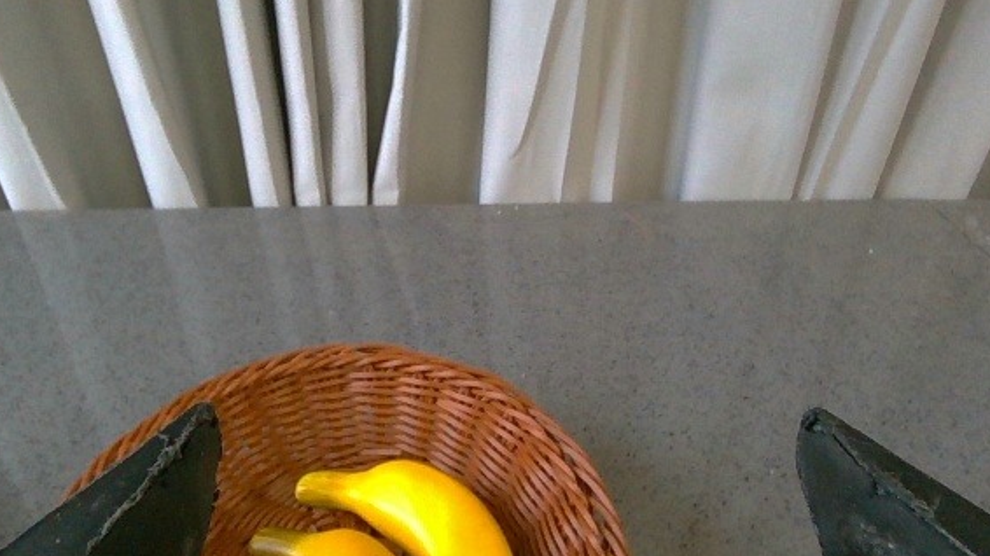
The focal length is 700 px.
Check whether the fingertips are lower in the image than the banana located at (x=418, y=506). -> No
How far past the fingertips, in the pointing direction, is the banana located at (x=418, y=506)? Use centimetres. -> Approx. 13.8 cm
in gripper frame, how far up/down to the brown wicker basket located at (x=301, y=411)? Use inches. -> Down: 7.1 in
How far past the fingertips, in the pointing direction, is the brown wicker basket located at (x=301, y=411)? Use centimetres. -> Approx. 20.6 cm
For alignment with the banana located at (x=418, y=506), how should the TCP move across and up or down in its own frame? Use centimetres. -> Left: 2.3 cm, down: 17.5 cm
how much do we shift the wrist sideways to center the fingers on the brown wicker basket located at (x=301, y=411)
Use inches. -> Left: 3.5 in
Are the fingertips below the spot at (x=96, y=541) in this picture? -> No
